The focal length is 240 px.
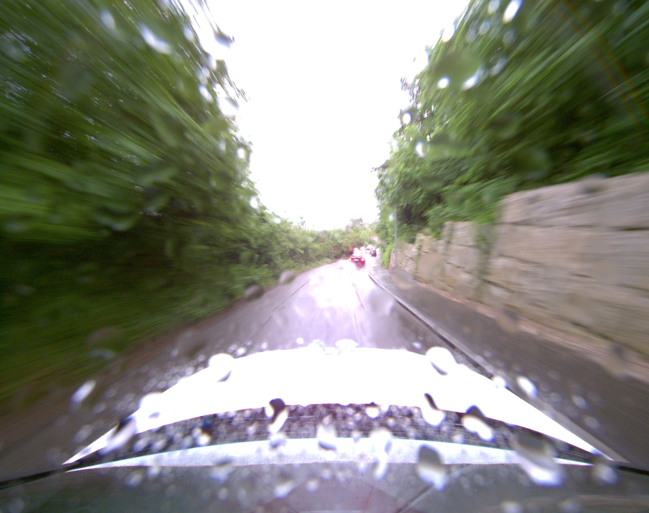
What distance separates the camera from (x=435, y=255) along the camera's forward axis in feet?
30.3

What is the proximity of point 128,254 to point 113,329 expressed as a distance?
2.06 meters

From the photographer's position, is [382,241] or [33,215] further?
[382,241]

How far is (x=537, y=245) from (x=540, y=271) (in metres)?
0.48

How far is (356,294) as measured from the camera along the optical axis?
934 cm

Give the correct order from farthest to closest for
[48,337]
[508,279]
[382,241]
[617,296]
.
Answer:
1. [382,241]
2. [508,279]
3. [617,296]
4. [48,337]

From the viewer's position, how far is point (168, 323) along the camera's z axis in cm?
476

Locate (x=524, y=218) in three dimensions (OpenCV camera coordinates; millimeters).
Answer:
(4011, -760, 4792)

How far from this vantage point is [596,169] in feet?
18.2

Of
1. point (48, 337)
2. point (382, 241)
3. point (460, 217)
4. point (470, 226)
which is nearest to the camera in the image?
point (48, 337)

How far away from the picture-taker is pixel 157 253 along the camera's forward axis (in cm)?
553

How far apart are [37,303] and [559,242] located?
24.8 ft

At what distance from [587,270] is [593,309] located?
57cm

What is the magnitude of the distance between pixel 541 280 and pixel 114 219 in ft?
23.0

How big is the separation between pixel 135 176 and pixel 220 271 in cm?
424

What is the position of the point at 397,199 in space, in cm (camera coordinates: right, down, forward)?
(501, -386, 1655)

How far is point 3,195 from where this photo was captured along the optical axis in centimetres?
240

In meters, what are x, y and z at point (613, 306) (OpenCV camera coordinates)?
(3.72, 0.64, 3.06)

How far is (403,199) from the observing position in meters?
13.2

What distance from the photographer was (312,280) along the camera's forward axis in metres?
14.8

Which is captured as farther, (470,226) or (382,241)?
(382,241)

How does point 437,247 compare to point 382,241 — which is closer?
point 437,247

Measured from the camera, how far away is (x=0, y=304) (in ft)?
9.00
